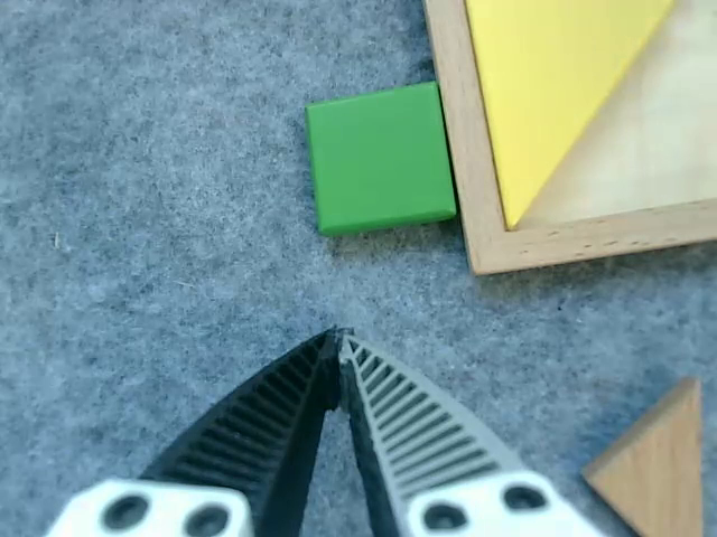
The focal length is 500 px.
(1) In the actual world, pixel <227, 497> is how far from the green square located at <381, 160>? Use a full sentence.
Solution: The 3D distance between pixel <227, 497> and the green square located at <381, 160> comes to 3.2 inches.
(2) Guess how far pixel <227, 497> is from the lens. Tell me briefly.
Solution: The range from the camera to pixel <227, 497> is 2.9 inches.
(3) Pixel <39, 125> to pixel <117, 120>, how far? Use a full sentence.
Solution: A straight line from pixel <39, 125> to pixel <117, 120> would be 0.9 inches long.
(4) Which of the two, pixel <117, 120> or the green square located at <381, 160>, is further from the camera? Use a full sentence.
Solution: Between pixel <117, 120> and the green square located at <381, 160>, the object deeper in the scene is pixel <117, 120>.
